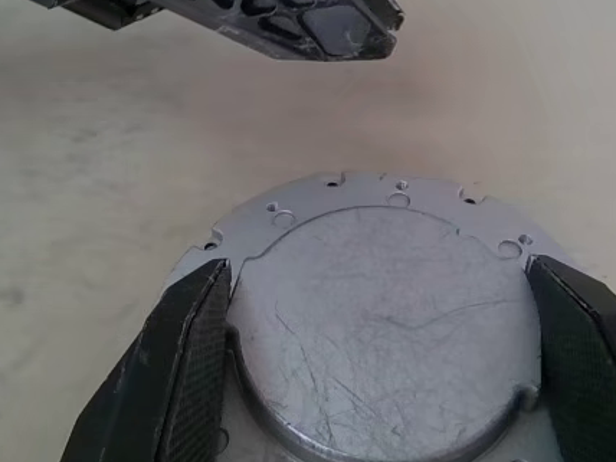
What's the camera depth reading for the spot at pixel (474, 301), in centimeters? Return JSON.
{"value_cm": 10.1}
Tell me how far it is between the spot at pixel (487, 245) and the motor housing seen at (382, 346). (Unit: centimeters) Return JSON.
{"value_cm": 3.1}
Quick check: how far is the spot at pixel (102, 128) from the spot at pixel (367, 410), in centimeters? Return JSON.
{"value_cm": 15.7}
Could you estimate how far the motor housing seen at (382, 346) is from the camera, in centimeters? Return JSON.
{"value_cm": 9.5}
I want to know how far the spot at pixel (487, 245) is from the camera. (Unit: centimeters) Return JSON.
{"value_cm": 11.0}
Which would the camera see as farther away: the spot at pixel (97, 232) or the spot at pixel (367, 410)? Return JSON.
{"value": "spot at pixel (97, 232)"}
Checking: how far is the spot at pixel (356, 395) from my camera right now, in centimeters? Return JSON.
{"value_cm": 9.0}
